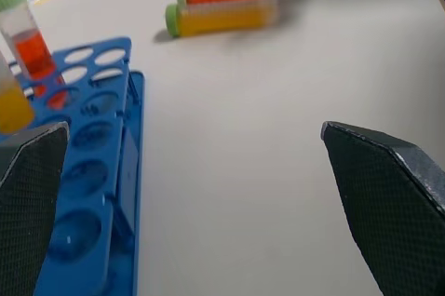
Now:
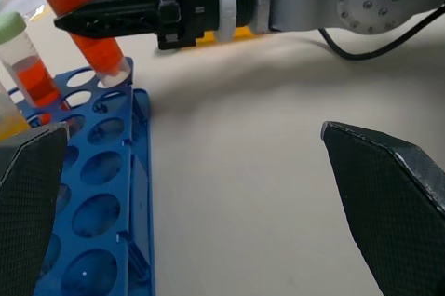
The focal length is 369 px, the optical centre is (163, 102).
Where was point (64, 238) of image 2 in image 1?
hidden
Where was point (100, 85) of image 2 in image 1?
[96, 61]
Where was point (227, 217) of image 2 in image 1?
[214, 192]
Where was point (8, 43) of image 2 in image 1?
[9, 12]
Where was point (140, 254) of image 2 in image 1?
[125, 220]
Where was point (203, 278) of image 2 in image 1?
[186, 249]
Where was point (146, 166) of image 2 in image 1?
[137, 142]
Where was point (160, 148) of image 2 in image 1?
[152, 126]
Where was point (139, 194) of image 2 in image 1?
[128, 164]
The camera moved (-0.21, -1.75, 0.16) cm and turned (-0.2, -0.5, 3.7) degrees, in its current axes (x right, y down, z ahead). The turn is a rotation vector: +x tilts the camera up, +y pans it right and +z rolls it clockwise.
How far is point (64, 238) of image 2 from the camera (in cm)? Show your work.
Match in image 1: hidden, so can't triangulate
Depth ≈ 18.5 cm
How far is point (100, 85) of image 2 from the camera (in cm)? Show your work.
Match in image 1: (96, 61)
Lens distortion: small
Without the rotation = (96, 61) rotated by (0.2, 0.5, -3.7) degrees = (97, 64)
Disparity in y = 64 - 85 = -21 px
Pixels from centre = 64 - 102 = -38 px
Depth = (focal length × move down - pixels from centre × move ahead) / disparity = (369 × (-1.75) - (-38) × 0.16) / (-21) = (-645.75 - (-6.08)) / (-21) = -639.67 / (-21) = 30.5 cm
